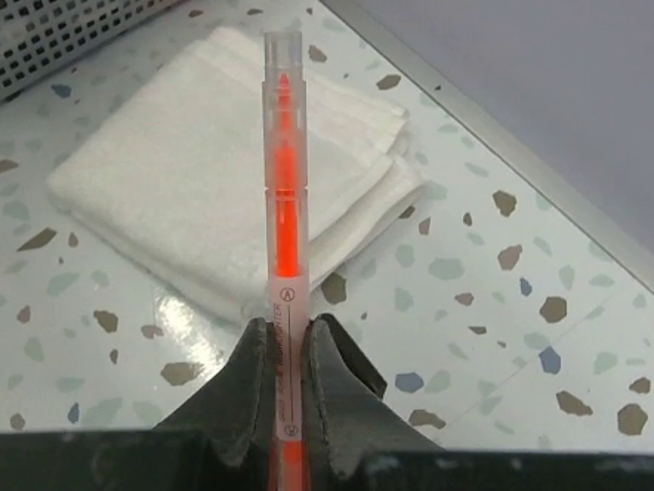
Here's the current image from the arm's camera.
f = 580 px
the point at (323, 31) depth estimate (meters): 0.468
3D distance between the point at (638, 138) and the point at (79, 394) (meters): 0.356
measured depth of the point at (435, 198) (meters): 0.388
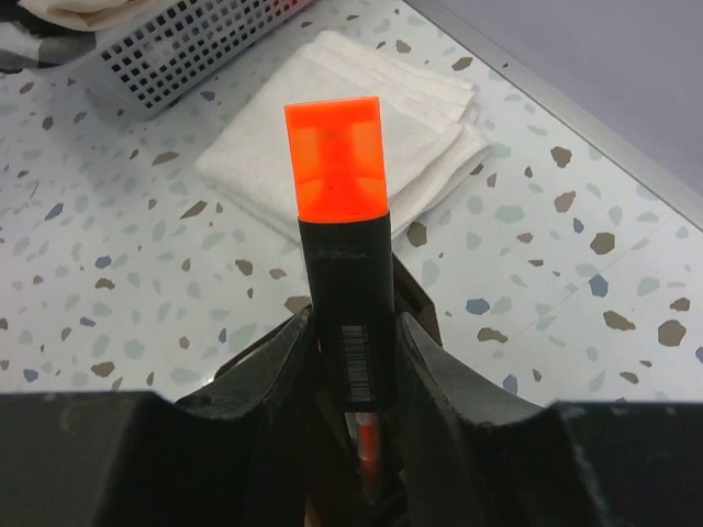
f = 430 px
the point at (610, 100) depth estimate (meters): 0.335
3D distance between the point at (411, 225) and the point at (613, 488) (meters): 0.308
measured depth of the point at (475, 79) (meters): 0.377
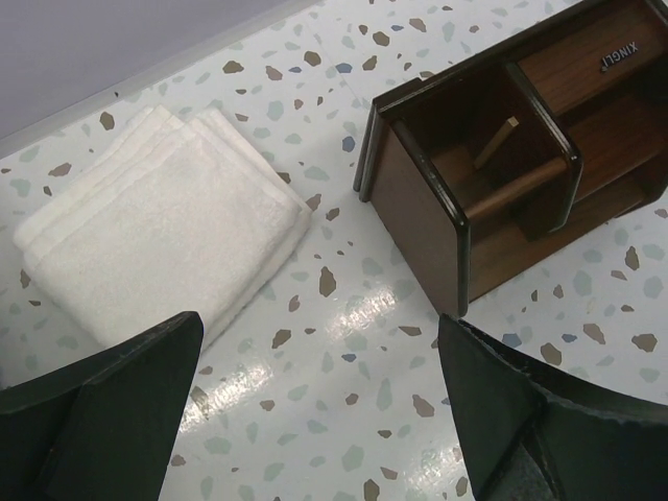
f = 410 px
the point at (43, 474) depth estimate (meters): 0.068
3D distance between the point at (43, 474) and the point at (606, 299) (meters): 0.379
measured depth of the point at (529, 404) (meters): 0.080
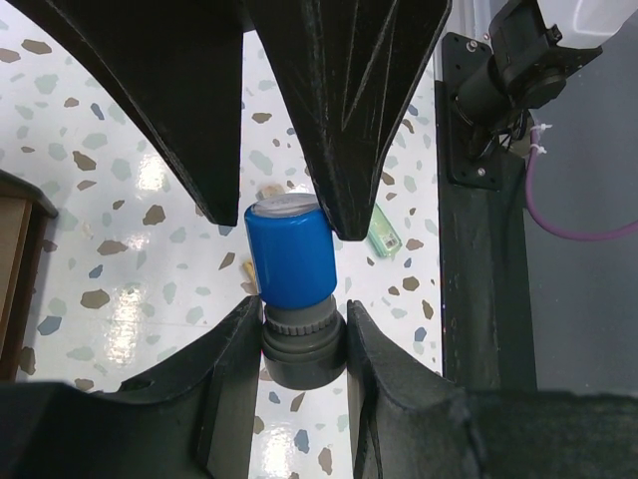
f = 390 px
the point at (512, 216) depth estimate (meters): 0.448
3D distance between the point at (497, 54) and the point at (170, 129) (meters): 0.342
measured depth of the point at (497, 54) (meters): 0.360
